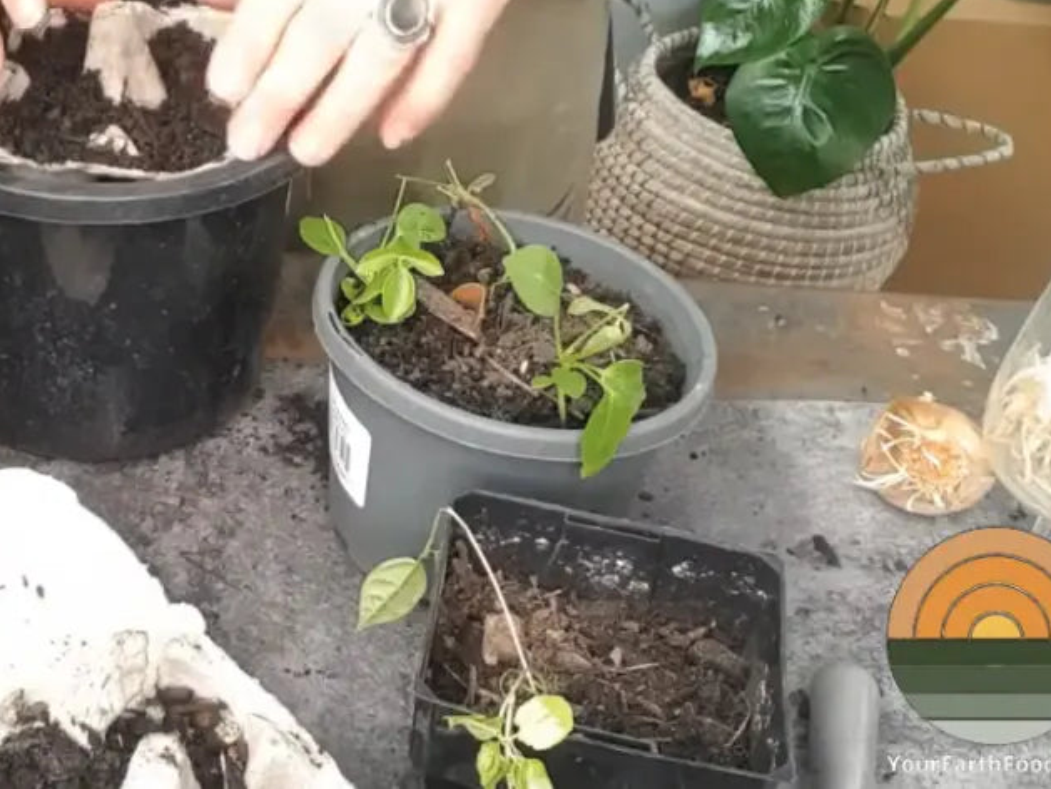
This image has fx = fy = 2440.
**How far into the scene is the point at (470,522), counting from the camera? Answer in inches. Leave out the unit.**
43.6

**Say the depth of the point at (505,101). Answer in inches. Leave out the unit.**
53.8

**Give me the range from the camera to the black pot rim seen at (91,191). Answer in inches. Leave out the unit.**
43.6

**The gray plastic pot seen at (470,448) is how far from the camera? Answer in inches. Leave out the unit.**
43.6

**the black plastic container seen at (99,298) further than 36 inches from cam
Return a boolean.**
true

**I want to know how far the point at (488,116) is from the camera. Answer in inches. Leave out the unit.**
53.8

